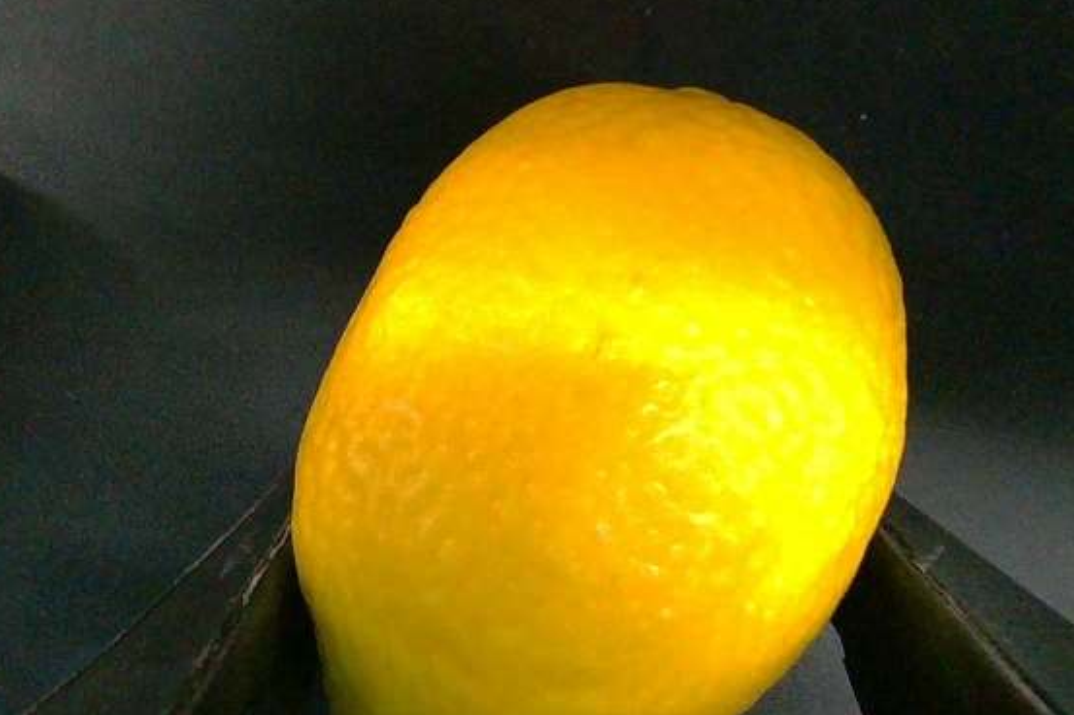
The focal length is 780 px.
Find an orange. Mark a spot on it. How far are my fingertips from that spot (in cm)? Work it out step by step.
Where the fingertips would meet: pixel (563, 480), depth ~ 10.0 cm
Orange: pixel (604, 438), depth ~ 6.3 cm
Forward = object depth - fingertip depth = 6.3 - 10.0 = -3.7 cm
Right of the fingertips ~ 0.0 cm
Down from the fingertips ~ -1.2 cm
Straight-line distance = sqrt(forward**2 + right**2 + down**2) = sqrt((-3.7)**2 + 0.0**2 + (-1.2)**2) = 3.9 cm
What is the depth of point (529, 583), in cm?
6.1
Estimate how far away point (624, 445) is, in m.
0.063
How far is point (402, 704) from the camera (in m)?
0.067
